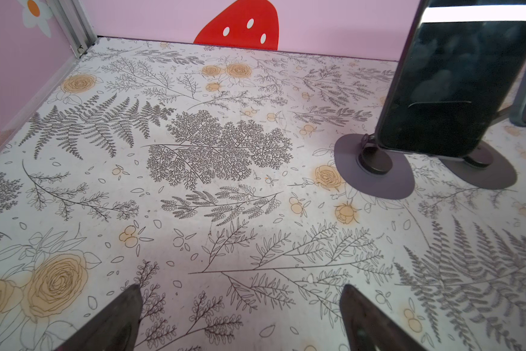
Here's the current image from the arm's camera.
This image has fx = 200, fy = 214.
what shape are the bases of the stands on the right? round, flat discs
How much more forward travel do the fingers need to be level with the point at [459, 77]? 8.9 centimeters
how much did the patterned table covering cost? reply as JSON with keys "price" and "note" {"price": null, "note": "can't tell the price from a photo"}
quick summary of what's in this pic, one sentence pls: A wrist or gripper camera view of a surface with a fern and flower print, with a dark glossy panel near some round-based stands on the right and a pink wall behind.
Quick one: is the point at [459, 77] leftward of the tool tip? No
